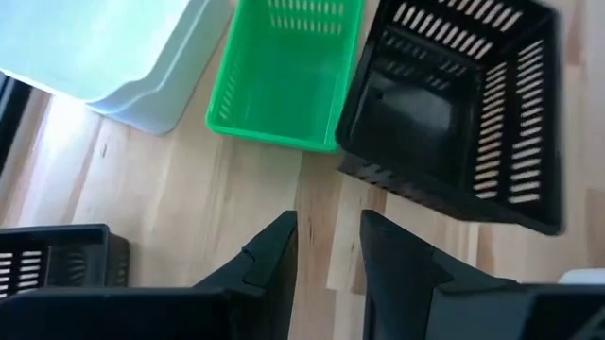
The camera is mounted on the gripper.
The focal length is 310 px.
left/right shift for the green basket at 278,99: left 0.04 meters
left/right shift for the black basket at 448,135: right 0.13 meters
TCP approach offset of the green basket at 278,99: 0.23 meters
